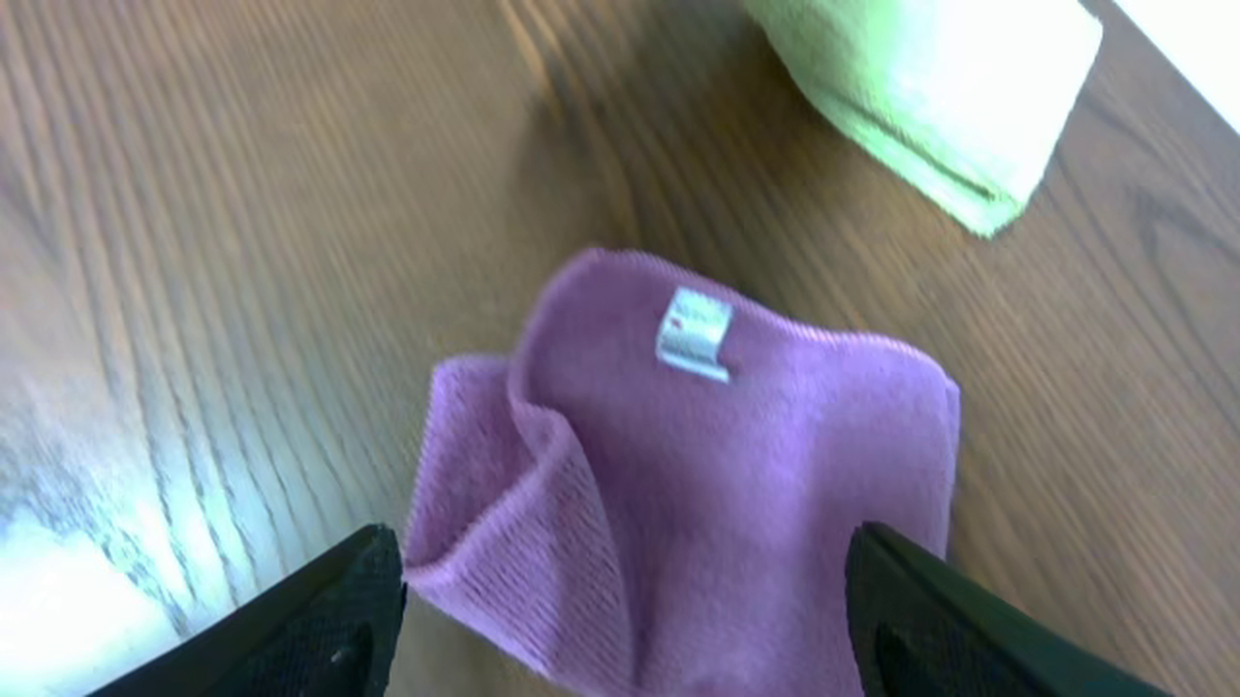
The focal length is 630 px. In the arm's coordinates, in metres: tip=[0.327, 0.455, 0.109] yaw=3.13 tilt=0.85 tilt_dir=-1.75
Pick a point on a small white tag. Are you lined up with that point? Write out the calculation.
Small white tag: pixel (694, 320)
Where the gripper would land if lowered straight down: (560, 592)
Offset right in the image ≈ 0.039 m
Offset up in the image ≈ 0.080 m
Image right, in the arm's axes = (cos(yaw), sin(yaw)) = (cos(3.13), sin(3.13)) = (-1.000, 0.012)
Image up, in the arm's axes = (-sin(yaw), cos(yaw)) = (-0.012, -1.000)
Move = offset right × image right + offset up × image up = 0.039 × (-1.000, 0.012) + 0.080 × (-0.012, -1.000) = (-0.040, -0.080) m
New position = tip + move = (0.327, 0.455) + (-0.040, -0.080) = (0.287, 0.375) m
Length of the move = √((-0.040)² + (-0.080)²) = 0.089 m
Lined up (within 0.02 m)? 0.089 ≥ 0.02, so no
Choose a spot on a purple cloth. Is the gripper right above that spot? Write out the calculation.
Purple cloth: pixel (644, 496)
Where the gripper would land if lowered straight down: (560, 592)
Offset right in the image ≈ 0.024 m
Offset up in the image ≈ 0.026 m
Image right, in the arm's axes = (cos(yaw), sin(yaw)) = (cos(3.13), sin(3.13)) = (-1.000, 0.012)
Image up, in the arm's axes = (-sin(yaw), cos(yaw)) = (-0.012, -1.000)
Move = offset right × image right + offset up × image up = 0.024 × (-1.000, 0.012) + 0.026 × (-0.012, -1.000) = (-0.024, -0.026) m
New position = tip + move = (0.327, 0.455) + (-0.024, -0.026) = (0.303, 0.429) m
Length of the move = √((-0.024)² + (-0.026)²) = 0.035 m
Lined up (within 0.02 m)? 0.035 ≥ 0.02, so no
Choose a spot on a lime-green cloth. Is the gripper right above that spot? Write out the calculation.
Lime-green cloth: pixel (944, 78)
Where the gripper would land if lowered straight down: (560, 592)
Offset right in the image ≈ 0.151 m
Offset up in the image ≈ 0.201 m
Image right, in the arm's axes = (cos(yaw), sin(yaw)) = (cos(3.13), sin(3.13)) = (-1.000, 0.012)
Image up, in the arm's axes = (-sin(yaw), cos(yaw)) = (-0.012, -1.000)
Move = offset right × image right + offset up × image up = 0.151 × (-1.000, 0.012) + 0.201 × (-0.012, -1.000) = (-0.153, -0.199) m
New position = tip + move = (0.327, 0.455) + (-0.153, -0.199) = (0.174, 0.256) m
Length of the move = √((-0.153)² + (-0.199)²) = 0.251 m
Lined up (within 0.02 m)? 0.251 ≥ 0.02, so no
